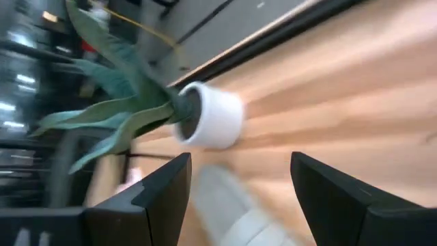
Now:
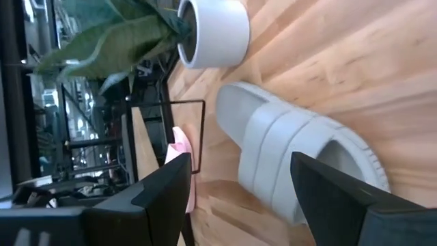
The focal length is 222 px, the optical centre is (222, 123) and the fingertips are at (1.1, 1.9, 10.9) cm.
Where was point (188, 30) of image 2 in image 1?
[190, 112]
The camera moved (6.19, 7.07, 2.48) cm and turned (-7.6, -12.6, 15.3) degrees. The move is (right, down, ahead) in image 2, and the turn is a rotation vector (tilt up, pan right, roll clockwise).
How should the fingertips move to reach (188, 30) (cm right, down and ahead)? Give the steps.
Match in image 1: (190, 112)
Lens distortion: small
With the camera's turn undone = (190, 112) rotated by (7.6, 12.6, -15.3) degrees = (233, 85)
Disparity in y = 85 - 30 = 55 px
Pixels from centre = 85 - 123 = -38 px
Depth = (focal length * move down - pixels from centre * move ahead) / disparity = (222 * 7.07 - (-38) * 2.48) / 55 = (1569.54 - (-94.24)) / 55 = 1663.78 / 55 = 30.3 cm
Right of the camera ~ -4.7 cm
Down from the camera ~ -12.8 cm
From the fingertips = (right, down, depth) - fingertips = (-4.7, -12.8, 30.3) - (1.1, 1.9, 10.9) = (-5.8, -14.7, 19.4) cm
Would closing now pinch that exact spot? no
